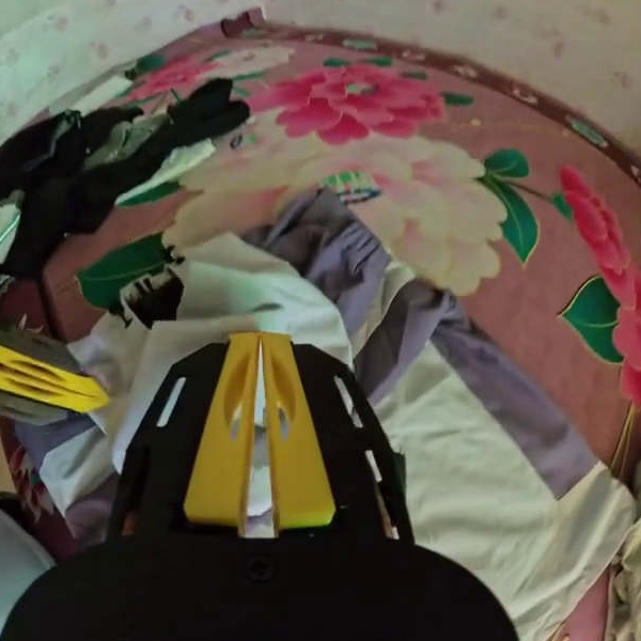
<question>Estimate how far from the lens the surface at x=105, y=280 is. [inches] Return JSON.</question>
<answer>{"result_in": 16.8}</answer>
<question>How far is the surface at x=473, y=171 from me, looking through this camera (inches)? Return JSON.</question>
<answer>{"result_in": 22.2}</answer>
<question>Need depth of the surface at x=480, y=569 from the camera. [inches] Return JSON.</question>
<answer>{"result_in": 8.8}</answer>
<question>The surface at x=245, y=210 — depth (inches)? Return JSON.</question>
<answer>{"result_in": 19.7}</answer>
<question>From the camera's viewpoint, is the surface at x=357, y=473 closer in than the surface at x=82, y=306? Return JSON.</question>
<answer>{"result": true}</answer>
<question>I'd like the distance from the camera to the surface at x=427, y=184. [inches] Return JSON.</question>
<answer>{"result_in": 21.1}</answer>
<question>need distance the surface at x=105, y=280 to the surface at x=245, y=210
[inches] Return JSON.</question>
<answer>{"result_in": 10.9}</answer>
